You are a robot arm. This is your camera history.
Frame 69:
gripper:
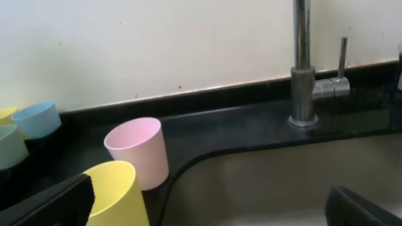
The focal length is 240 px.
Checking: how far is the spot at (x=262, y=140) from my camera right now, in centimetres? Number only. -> 40.1
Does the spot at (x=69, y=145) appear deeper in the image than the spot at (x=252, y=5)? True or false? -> True.
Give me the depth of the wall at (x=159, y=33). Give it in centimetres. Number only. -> 47.9
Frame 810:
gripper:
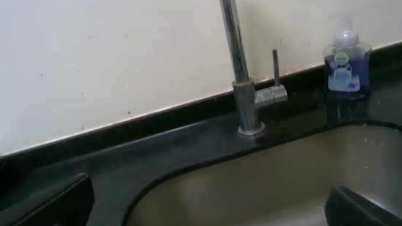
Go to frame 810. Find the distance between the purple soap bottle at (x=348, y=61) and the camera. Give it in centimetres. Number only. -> 43.6
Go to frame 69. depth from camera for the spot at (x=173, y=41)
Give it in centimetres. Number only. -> 48.4
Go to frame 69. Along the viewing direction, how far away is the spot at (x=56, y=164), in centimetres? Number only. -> 46.5
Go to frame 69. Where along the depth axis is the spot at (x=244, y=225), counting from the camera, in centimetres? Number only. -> 43.4
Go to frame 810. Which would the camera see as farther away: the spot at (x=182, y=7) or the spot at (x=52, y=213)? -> spot at (x=182, y=7)
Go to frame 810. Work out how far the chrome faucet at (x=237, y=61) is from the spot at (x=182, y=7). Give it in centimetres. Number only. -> 16.1
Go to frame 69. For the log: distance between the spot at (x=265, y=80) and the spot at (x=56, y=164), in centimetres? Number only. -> 44.5
